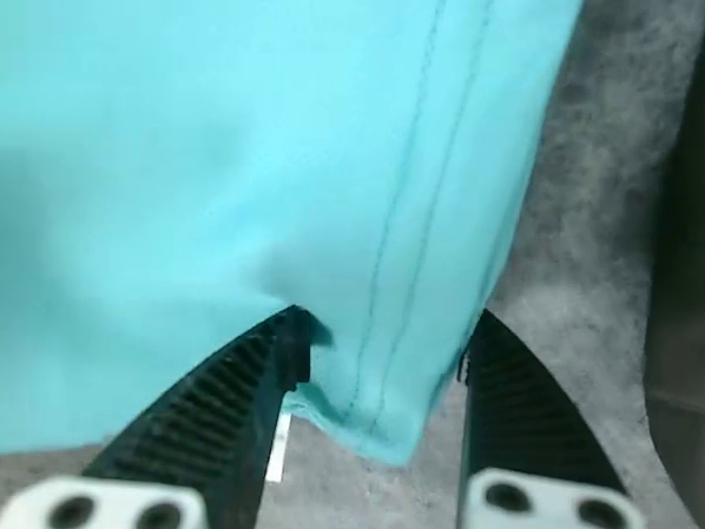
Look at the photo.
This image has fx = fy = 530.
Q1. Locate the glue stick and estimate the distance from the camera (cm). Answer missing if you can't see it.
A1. missing

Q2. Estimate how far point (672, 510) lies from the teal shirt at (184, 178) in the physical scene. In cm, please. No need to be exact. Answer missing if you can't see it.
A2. 17 cm

